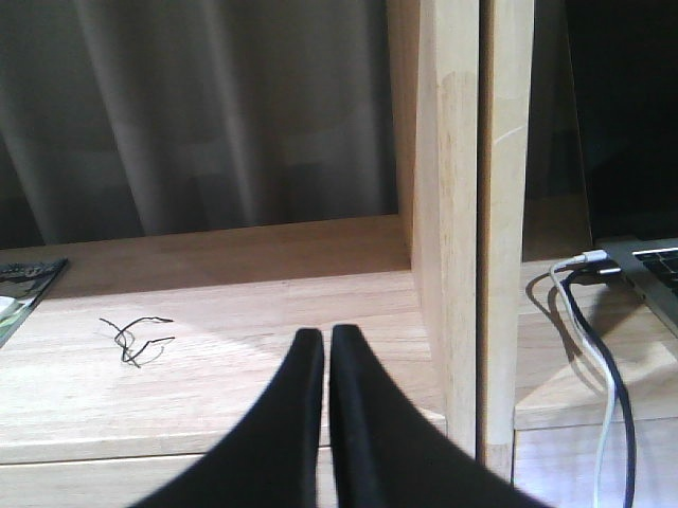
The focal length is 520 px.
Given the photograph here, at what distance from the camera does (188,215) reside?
663 mm

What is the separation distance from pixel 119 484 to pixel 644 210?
458 mm

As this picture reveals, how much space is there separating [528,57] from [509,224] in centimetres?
8.0

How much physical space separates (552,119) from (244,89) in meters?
0.334

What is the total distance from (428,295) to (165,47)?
1.371ft

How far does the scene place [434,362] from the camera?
1.135 ft

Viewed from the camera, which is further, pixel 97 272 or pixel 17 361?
pixel 97 272

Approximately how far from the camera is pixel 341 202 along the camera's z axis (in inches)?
25.84

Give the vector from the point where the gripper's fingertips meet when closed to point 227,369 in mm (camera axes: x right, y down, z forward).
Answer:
(-70, 67, 249)

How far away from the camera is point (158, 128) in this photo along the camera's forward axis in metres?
0.620

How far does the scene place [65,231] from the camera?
2.198 ft

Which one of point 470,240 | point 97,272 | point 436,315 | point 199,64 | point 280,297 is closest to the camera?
point 470,240

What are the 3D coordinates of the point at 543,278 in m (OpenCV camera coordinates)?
(0.181, 0.039, 0.440)

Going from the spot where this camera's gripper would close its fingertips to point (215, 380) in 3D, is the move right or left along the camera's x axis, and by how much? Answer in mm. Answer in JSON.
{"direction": "left", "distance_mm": 76}

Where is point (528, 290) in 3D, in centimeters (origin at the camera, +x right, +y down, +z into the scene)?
(16.3, 4.8, 43.0)

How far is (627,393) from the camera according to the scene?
322mm

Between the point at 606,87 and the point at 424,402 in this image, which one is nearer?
the point at 424,402

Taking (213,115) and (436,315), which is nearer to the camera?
(436,315)

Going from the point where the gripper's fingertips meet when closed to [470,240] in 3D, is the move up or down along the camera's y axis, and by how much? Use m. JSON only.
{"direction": "up", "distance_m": 0.026}

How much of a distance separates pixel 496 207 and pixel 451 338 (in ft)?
0.253

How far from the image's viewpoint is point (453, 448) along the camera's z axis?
6.7 centimetres

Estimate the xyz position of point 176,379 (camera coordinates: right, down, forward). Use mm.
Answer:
(-104, 102, 366)

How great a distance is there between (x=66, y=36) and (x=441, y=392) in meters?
0.537

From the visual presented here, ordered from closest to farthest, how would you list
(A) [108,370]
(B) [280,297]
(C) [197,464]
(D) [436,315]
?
(C) [197,464]
(D) [436,315]
(A) [108,370]
(B) [280,297]

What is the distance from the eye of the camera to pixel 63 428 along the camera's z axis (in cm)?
33.5

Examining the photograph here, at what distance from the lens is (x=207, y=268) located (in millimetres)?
515

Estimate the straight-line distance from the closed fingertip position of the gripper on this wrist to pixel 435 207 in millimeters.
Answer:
165
